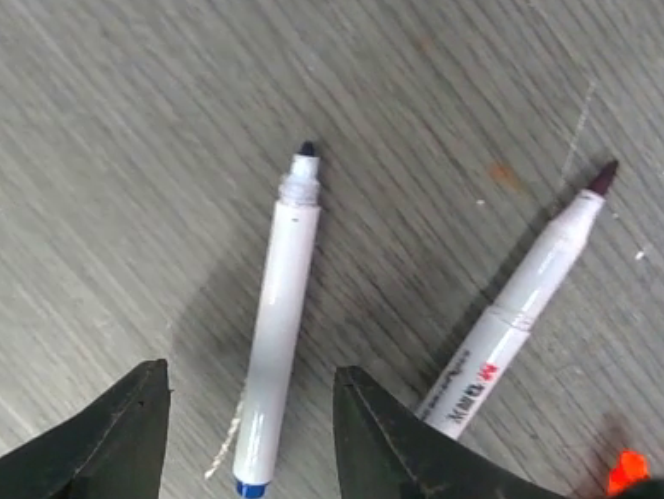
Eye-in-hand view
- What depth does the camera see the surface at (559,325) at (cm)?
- 14.6 cm, roughly.
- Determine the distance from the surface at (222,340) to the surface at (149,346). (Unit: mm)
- About 19 mm apart.
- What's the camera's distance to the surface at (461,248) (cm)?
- Estimated at 14.4 cm.
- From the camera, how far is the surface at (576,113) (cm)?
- Its depth is about 13.5 cm.
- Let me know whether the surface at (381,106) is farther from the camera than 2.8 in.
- yes
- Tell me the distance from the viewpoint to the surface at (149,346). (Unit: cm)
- The camera is 15.8 cm from the surface at (149,346).
